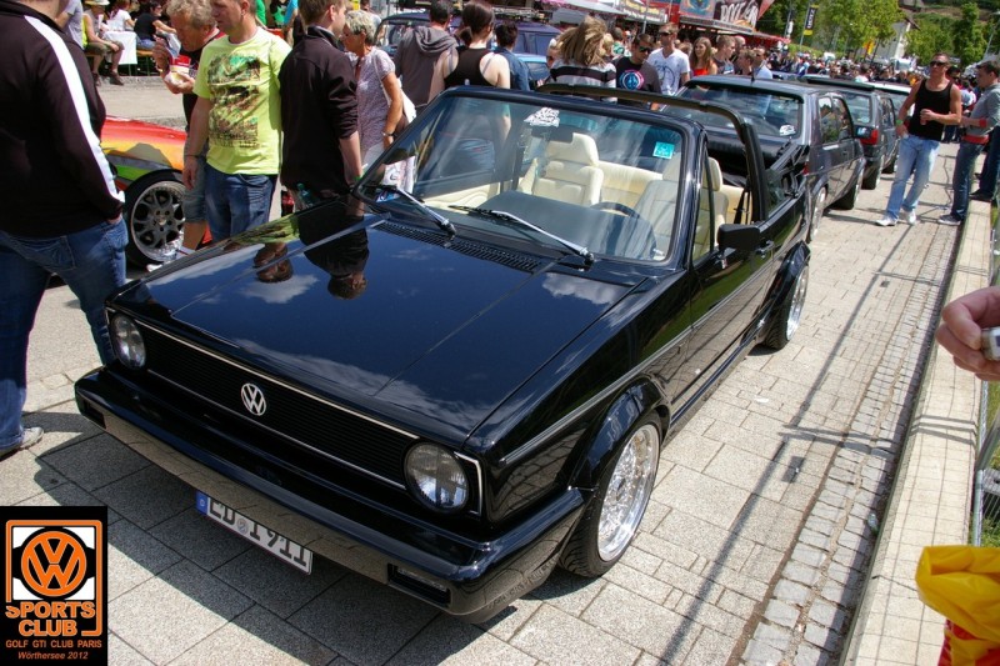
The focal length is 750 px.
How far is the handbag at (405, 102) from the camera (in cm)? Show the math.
Edges: (396, 77), (398, 133)
True span ≈ 32.2 cm
Span in pixels = √((398 - 396)² + (133 - 77)²) = 56 px
Depth = focal length × true span / span in pixels = 750 × 32.2 / 56 = 431.3 cm
